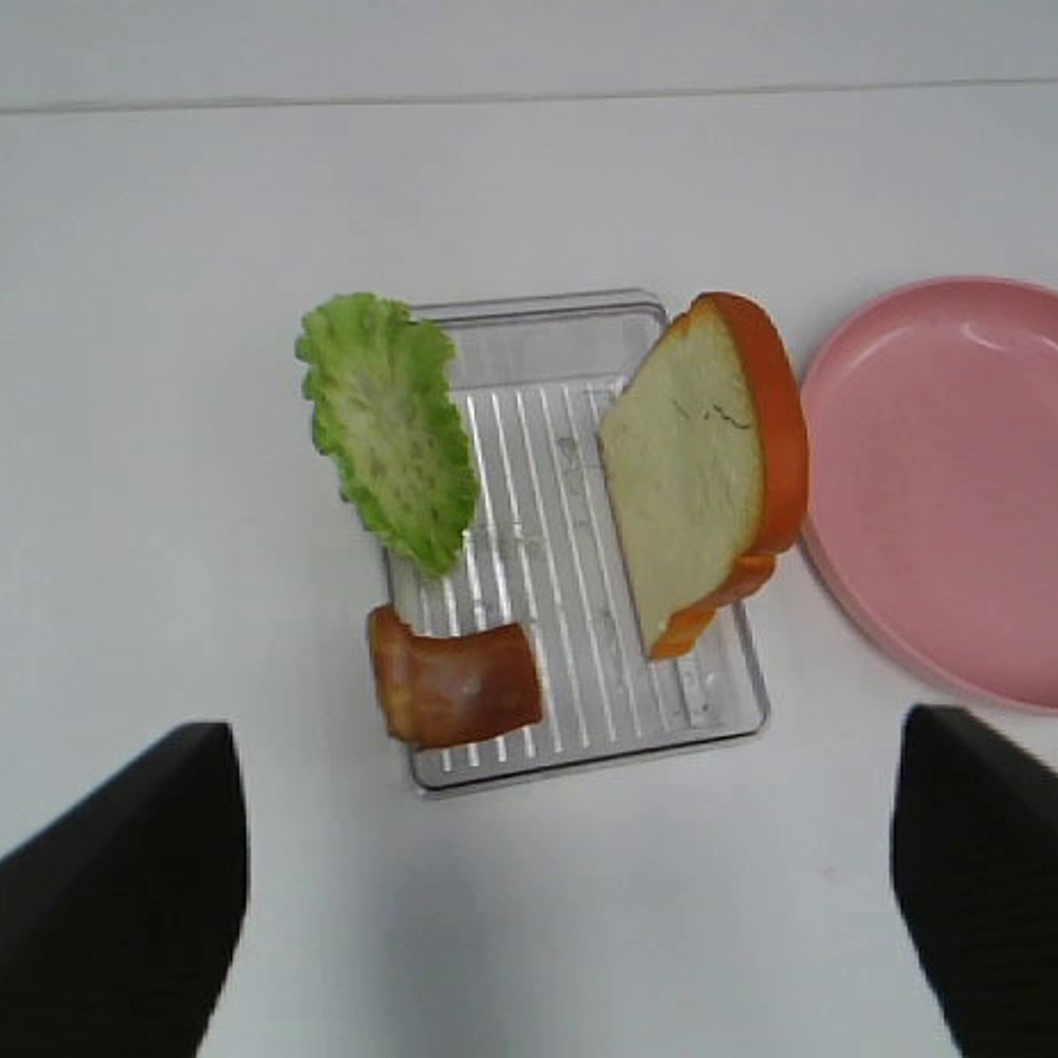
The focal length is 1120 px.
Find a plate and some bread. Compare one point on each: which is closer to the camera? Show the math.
Plate: pixel (1027, 523), depth ~ 51.6 cm
Bread: pixel (707, 450), depth ~ 39.5 cm
Compare the depths: 39.5 < 51.6
Closer: bread
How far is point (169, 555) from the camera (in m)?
0.45
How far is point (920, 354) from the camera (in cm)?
54.2
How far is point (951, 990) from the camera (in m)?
0.11
